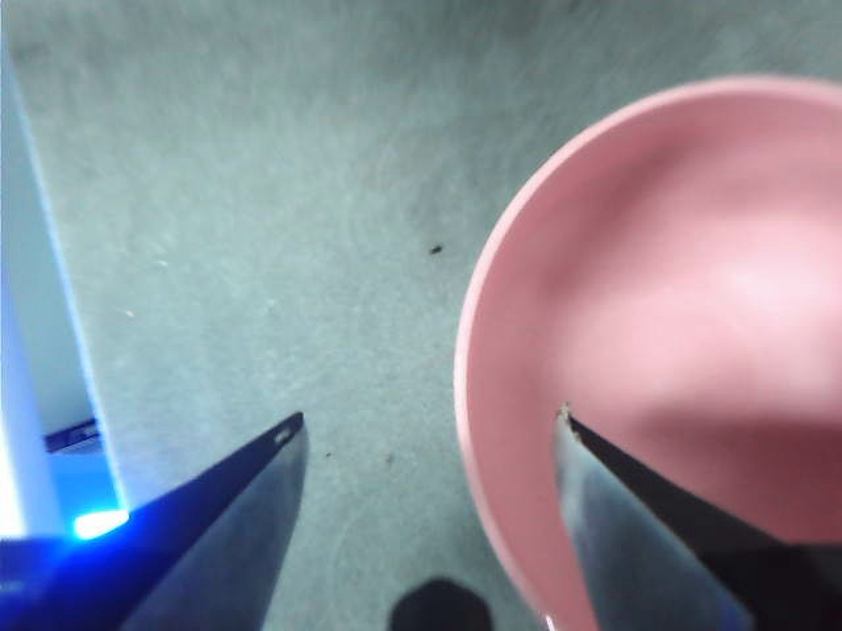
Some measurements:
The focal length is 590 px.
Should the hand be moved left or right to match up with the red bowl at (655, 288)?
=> Confirmed: right.
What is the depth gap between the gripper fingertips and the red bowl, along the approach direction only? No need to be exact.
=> Approx. 0.08m.
